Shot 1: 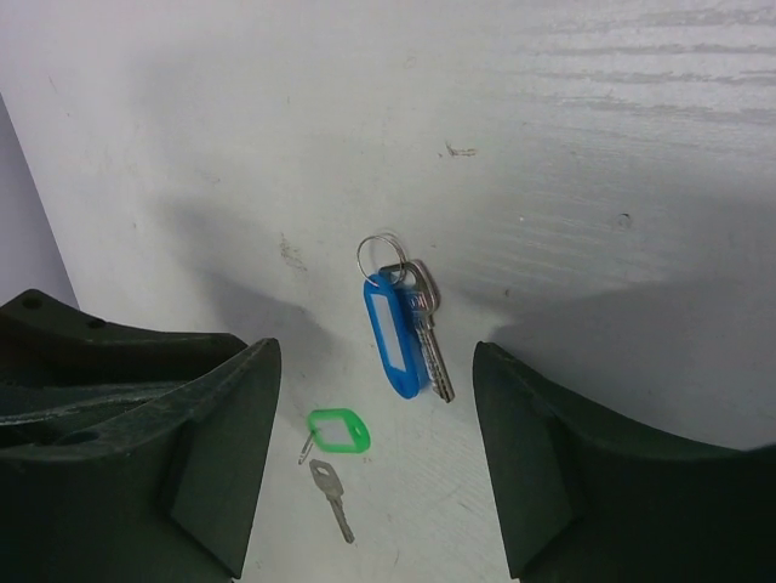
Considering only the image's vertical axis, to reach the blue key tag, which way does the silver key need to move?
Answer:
up
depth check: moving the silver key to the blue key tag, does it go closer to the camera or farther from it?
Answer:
closer
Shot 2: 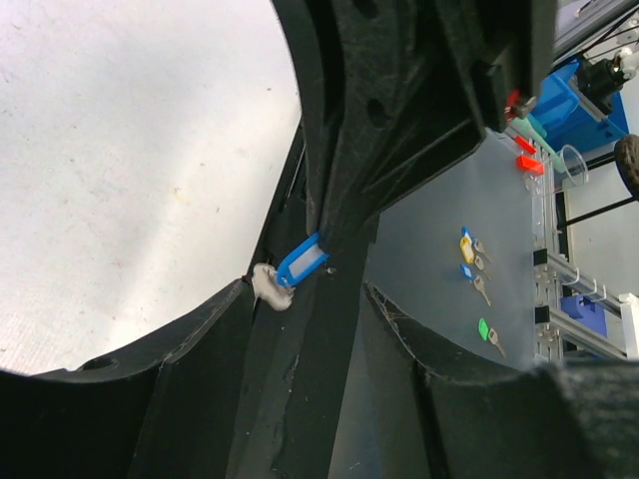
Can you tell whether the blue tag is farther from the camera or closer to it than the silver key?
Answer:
closer
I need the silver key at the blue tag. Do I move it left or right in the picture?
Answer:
left
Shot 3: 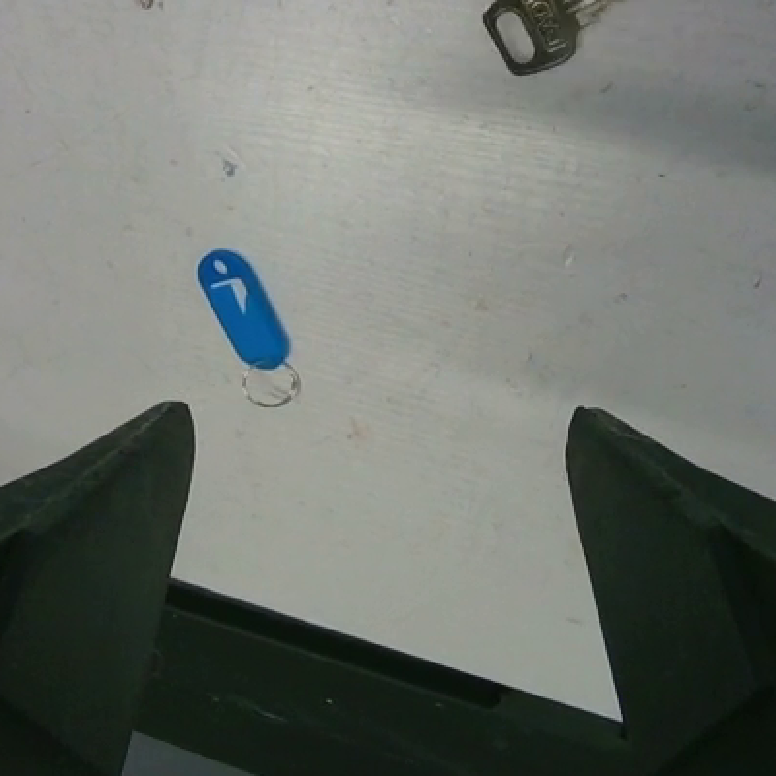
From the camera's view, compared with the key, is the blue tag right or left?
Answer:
left
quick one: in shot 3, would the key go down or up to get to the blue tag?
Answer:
down
